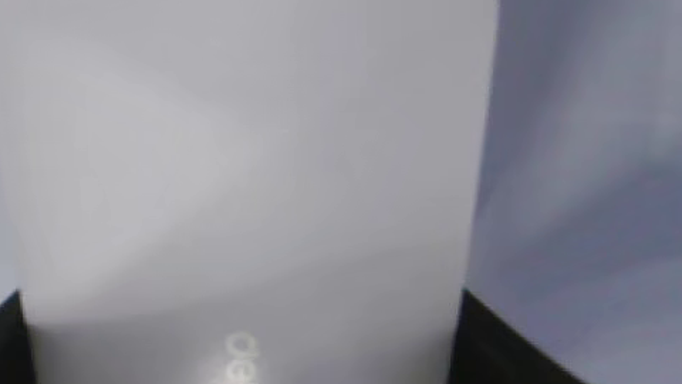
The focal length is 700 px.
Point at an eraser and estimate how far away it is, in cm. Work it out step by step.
Pixel: (243, 187)
Opposite edges: (10, 214), (472, 214)
Size in pixels = 472 - 10 = 462 px
Physical size ≈ 6.0 cm
Distance = focal length * physical size / size in pixels = 700 * 6.0 / 462 = 9.1 cm
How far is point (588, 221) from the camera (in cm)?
12.4
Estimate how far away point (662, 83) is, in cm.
11.0
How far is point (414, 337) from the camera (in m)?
0.096
